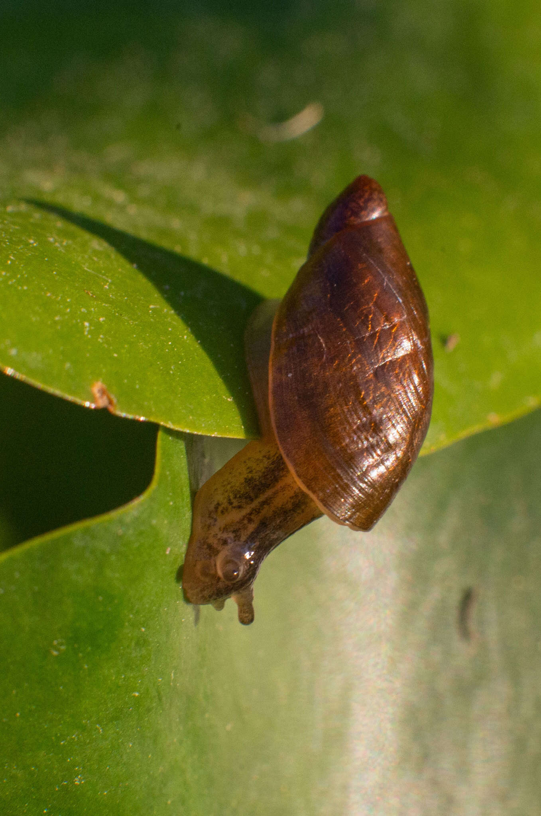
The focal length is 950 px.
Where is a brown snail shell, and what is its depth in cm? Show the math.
Pixel: (323, 401)
Edges: (241, 619), (385, 198)
Size in the image = √((385 − 241)² + (619 − 198)²) = 445 px
True size ≈ 1.5 cm
Depth = focal length × true size ÷ size in the image = 950 × 1.5 ÷ 445 = 3.2 cm
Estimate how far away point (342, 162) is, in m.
0.043
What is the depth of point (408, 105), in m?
0.044
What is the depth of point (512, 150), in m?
0.044
